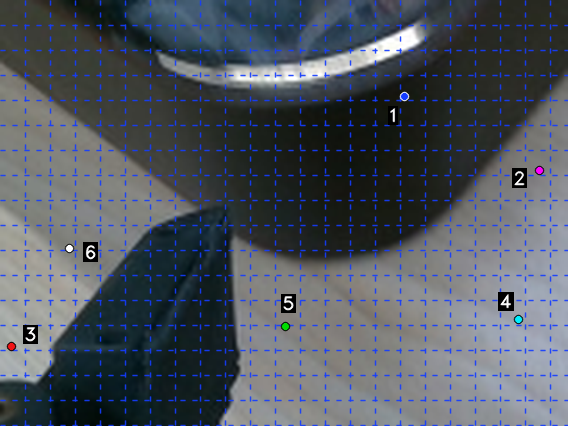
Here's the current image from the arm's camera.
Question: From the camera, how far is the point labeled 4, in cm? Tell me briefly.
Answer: Approximately 16.8 cm.

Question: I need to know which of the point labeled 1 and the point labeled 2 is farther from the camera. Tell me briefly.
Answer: It would be the point labeled 2.

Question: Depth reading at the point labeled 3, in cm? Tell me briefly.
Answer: 19.0 cm.

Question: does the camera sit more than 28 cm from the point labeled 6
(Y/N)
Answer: N.

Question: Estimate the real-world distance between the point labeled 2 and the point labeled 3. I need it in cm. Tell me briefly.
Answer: I'd say 14.0 cm.

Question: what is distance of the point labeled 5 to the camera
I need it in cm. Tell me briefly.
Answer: The point labeled 5 sits about 17.8 cm away.

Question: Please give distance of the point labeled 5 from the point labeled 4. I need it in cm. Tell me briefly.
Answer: Around 5.5 cm.

